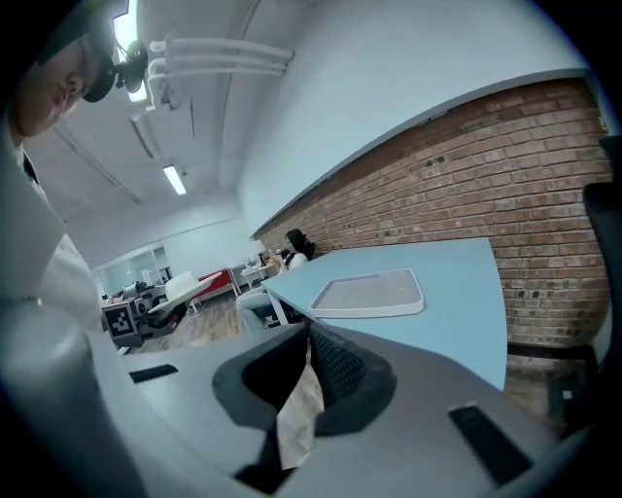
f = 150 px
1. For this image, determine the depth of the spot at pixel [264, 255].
77.4 in.
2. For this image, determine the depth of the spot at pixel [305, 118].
40.2 in.
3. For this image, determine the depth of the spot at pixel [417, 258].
23.3 in.
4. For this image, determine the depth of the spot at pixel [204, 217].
139.2 in.
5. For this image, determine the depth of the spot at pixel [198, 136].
67.7 in.
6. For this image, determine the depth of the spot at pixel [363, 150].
32.2 in.
